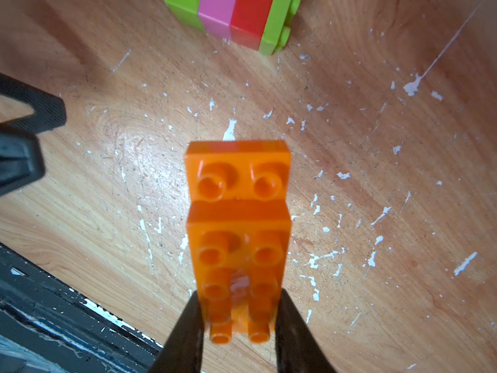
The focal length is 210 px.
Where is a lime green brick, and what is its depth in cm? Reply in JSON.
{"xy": [275, 33], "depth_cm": 12.2}
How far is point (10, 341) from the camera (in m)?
0.252
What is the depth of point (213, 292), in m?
0.078
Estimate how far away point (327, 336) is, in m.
0.238
